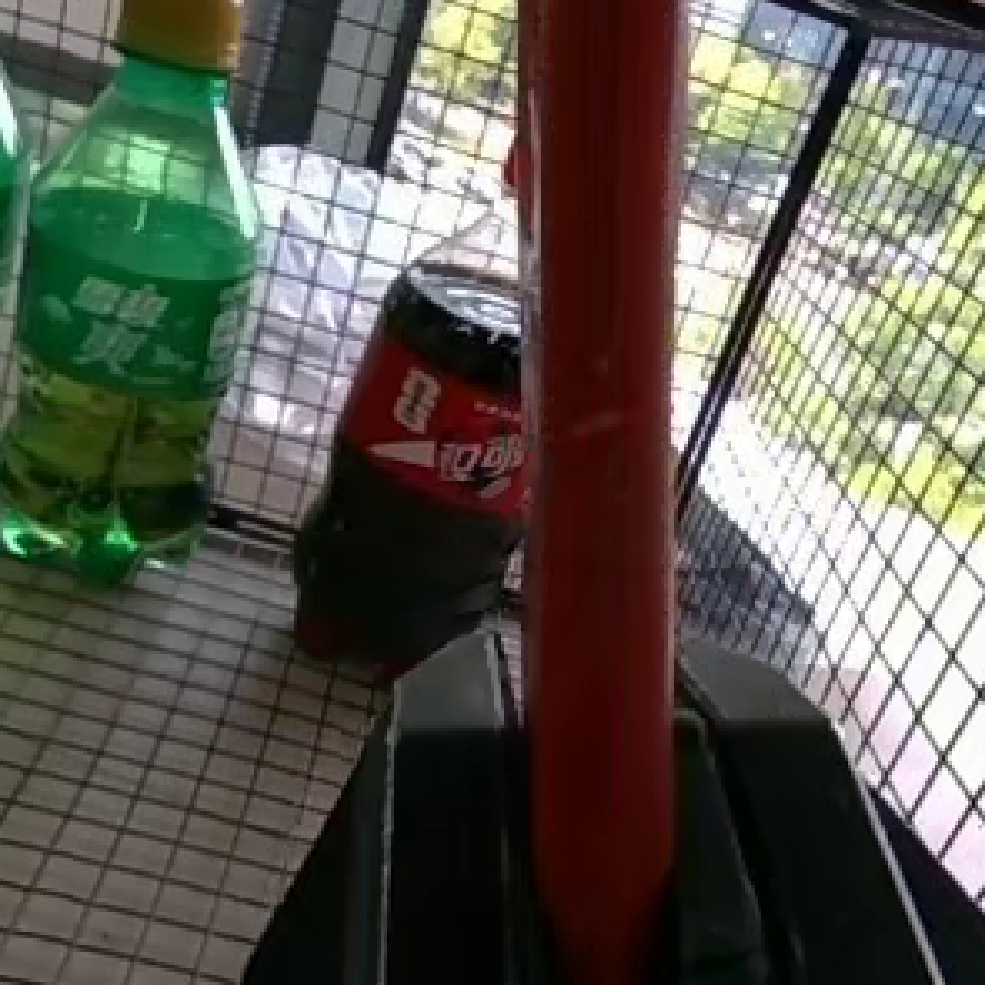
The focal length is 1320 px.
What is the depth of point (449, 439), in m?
0.315
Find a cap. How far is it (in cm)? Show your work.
Position in the image: (175, 15)
Edges: (120, 8), (238, 31)
Span in the image = √((238 − 120)² + (31 − 8)²) = 120 px
Actual span ≈ 2.7 cm
Distance = focal length × actual span ÷ span in the image = 1320 × 2.7 ÷ 120 = 29.7 cm
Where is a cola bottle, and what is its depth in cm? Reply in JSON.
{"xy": [405, 542], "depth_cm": 32.8}
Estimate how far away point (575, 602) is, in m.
0.063
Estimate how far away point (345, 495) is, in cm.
33.1
